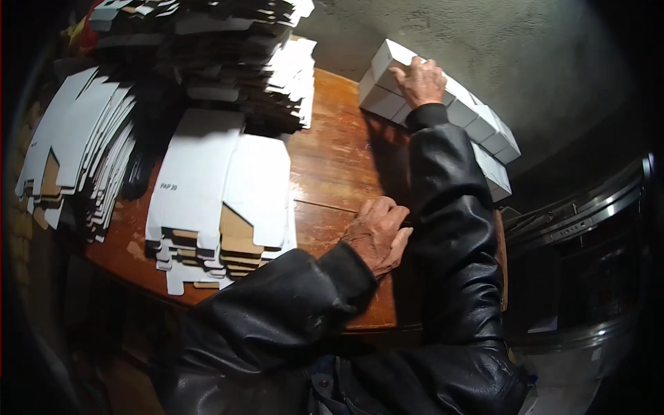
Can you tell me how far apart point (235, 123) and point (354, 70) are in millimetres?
363

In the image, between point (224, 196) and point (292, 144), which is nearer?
point (224, 196)

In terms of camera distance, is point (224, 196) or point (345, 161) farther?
point (345, 161)

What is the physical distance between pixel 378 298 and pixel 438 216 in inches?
6.66

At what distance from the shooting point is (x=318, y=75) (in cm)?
48.7

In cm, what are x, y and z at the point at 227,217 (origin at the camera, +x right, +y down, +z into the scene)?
(-13.7, 1.5, 25.5)

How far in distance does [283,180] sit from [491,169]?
60.4 cm

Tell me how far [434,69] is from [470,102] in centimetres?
22.5

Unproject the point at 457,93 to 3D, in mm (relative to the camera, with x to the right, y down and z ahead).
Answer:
(318, -287, 414)

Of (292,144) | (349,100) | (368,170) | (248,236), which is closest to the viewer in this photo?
(248,236)

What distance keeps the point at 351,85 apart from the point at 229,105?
337 millimetres

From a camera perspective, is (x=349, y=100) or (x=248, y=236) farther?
(x=349, y=100)

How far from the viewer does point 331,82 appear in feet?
1.607

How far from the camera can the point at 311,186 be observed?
0.360 meters

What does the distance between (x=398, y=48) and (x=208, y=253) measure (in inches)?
22.17

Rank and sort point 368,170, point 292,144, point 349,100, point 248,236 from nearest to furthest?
point 248,236, point 292,144, point 368,170, point 349,100

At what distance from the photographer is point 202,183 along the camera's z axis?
0.834 feet

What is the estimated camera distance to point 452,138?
25.9 centimetres

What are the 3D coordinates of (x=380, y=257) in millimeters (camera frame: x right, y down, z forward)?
(56, 60, 240)

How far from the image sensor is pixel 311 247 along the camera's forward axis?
0.322m

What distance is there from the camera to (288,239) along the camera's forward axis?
30.2 centimetres

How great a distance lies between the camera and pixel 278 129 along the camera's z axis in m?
0.385

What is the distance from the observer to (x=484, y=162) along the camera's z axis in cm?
50.2
